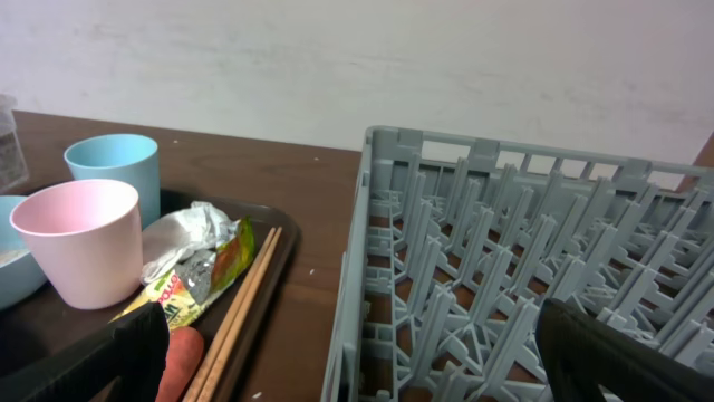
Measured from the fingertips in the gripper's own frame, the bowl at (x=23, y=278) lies 25.5 cm to the left, 9.9 cm down and 15.2 cm forward.
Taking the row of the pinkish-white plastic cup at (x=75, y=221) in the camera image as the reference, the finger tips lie below it.
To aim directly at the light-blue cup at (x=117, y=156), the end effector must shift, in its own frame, down.
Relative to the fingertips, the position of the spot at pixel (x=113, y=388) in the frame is lower.
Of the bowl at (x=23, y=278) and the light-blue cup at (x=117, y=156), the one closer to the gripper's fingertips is the bowl.
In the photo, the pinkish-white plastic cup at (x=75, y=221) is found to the left of the gripper.
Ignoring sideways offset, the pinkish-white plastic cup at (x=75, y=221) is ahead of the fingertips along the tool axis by 18.3 cm.
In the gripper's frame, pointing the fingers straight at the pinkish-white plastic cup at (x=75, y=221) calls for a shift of 22.6 cm to the left and 6.6 cm down.
